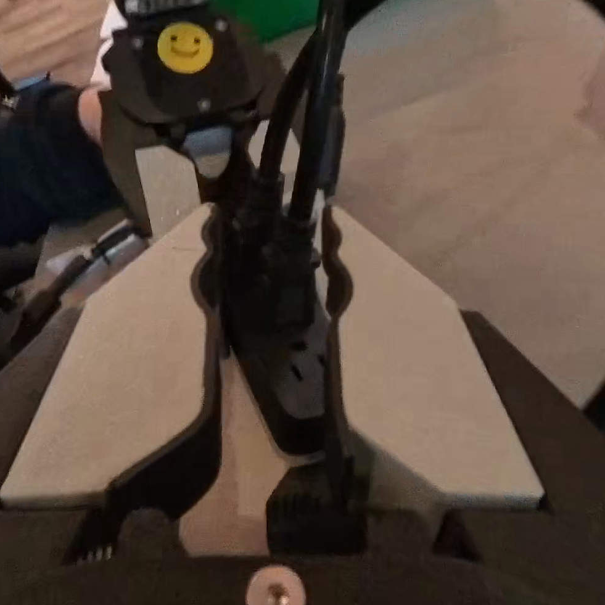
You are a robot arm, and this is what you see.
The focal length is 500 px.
Need depth of pixel 418,213 from the camera. Use centimetres. Answer: Its depth is about 26.6 centimetres.
Which one is less deep in the scene, pixel 123,60 or pixel 92,163? Answer: Pixel 123,60 is nearer.
Any idea how far pixel 207,184 is from pixel 123,60 in centimetres? Answer: That's roughly 7.3 centimetres.
Work out how far pixel 219,525 is from the camera's viewpoint. Use centimetres. Answer: Its depth is about 20.4 centimetres.
What distance separates pixel 375,205 from the camera in centimetres? Answer: The depth is 27.9 centimetres.
Estimate depth: pixel 207,184. Use centimetres. Answer: Approximately 26.0 centimetres.
